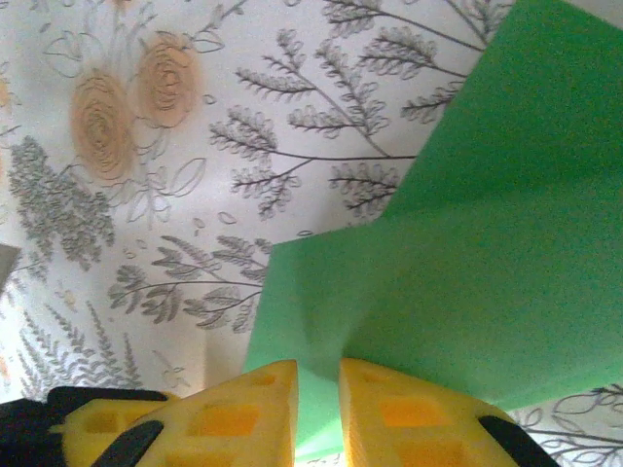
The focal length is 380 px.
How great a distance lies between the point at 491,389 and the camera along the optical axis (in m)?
0.071

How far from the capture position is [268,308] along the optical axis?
0.317 feet

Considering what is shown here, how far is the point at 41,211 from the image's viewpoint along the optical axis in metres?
0.183

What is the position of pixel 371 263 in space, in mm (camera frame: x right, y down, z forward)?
(11, 6, 77)

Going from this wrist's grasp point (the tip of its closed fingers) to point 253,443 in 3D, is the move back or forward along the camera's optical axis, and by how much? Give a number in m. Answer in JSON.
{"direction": "back", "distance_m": 0.036}

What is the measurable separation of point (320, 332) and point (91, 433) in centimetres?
8.7

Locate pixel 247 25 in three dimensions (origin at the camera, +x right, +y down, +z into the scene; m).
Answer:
(-0.018, -0.057, 0.104)

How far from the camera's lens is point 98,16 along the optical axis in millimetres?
133

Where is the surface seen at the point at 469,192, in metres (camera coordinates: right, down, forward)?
(0.027, -0.007, 0.067)

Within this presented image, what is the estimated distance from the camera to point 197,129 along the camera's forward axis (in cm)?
12.1

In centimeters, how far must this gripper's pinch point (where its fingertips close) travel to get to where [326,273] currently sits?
2.9

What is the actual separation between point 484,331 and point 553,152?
32 millimetres

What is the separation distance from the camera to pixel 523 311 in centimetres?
6.3

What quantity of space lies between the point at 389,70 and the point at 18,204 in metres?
0.203

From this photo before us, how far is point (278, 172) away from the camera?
109 mm

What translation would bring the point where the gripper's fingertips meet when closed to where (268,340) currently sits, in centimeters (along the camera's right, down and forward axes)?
(-1.3, -0.8, 0.6)

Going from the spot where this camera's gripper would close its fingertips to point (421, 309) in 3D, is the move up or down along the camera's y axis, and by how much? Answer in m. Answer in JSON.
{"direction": "up", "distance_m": 0.021}

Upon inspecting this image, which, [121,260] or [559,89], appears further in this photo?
[121,260]

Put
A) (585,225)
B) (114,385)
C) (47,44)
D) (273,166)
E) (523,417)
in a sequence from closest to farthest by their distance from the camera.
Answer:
(585,225) < (523,417) < (273,166) < (47,44) < (114,385)

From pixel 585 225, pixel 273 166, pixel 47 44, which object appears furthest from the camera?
pixel 47 44

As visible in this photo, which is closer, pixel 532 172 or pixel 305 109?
pixel 532 172

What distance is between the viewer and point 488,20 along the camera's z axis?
76 millimetres

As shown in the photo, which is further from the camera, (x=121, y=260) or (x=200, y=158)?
(x=121, y=260)

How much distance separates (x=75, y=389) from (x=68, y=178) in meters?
0.089

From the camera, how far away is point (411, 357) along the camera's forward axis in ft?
0.244

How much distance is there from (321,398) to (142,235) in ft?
0.312

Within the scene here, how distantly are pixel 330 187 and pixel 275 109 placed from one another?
2.7cm
